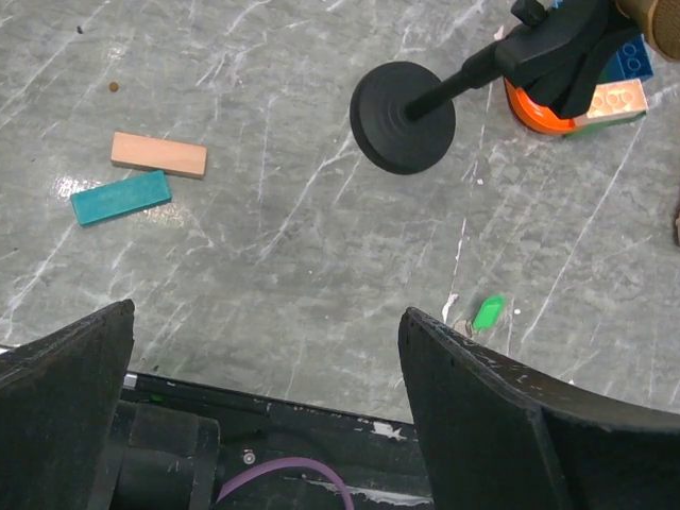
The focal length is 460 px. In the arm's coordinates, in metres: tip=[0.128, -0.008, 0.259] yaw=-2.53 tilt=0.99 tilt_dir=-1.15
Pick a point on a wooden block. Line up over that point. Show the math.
Wooden block: at (158, 154)
Where the gripper would land: (191, 297)
Error right in the image ≈ -0.032 m
Error up in the image ≈ 0.118 m
Image right, in the arm's axes = (cos(yaw), sin(yaw)) = (cos(-2.53), sin(-2.53)) = (-0.819, -0.574)
Image up, in the arm's axes = (-sin(yaw), cos(yaw)) = (0.574, -0.819)
Move = error right × image right + error up × image up = -0.032 × (-0.819, -0.574) + 0.118 × (0.574, -0.819) = (0.094, -0.078) m
Target = tip + move = (0.128, -0.008) + (0.094, -0.078) = (0.222, -0.086) m
Length of the move = √(0.094² + (-0.078)²) = 0.122 m
Lined up before moving (within 0.02 m)? 0.122 ≥ 0.02, so no
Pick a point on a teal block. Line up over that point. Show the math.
Teal block: at (120, 197)
Where the gripper would land: (191, 297)
Error right in the image ≈ -0.061 m
Error up in the image ≈ 0.081 m
Image right, in the arm's axes = (cos(yaw), sin(yaw)) = (cos(-2.53), sin(-2.53)) = (-0.819, -0.574)
Image up, in the arm's axes = (-sin(yaw), cos(yaw)) = (0.574, -0.819)
Move = error right × image right + error up × image up = -0.061 × (-0.819, -0.574) + 0.081 × (0.574, -0.819) = (0.096, -0.031) m
Target = tip + move = (0.128, -0.008) + (0.096, -0.031) = (0.224, -0.039) m
Length of the move = √(0.096² + (-0.031)²) = 0.101 m
Lined up before moving (within 0.02 m)? 0.101 ≥ 0.02, so no
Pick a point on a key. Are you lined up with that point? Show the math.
Key: at (489, 312)
Where the gripper would land: (191, 297)
Error right in the image ≈ 0.288 m
Error up in the image ≈ -0.011 m
Image right, in the arm's axes = (cos(yaw), sin(yaw)) = (cos(-2.53), sin(-2.53)) = (-0.819, -0.574)
Image up, in the arm's axes = (-sin(yaw), cos(yaw)) = (0.574, -0.819)
Move = error right × image right + error up × image up = 0.288 × (-0.819, -0.574) + (-0.011) × (0.574, -0.819) = (-0.242, -0.156) m
Target = tip + move = (0.128, -0.008) + (-0.242, -0.156) = (-0.114, -0.164) m
Length of the move = √((-0.242)² + (-0.156)²) = 0.288 m
Lined up (within 0.02 m)? 0.288 ≥ 0.02, so no
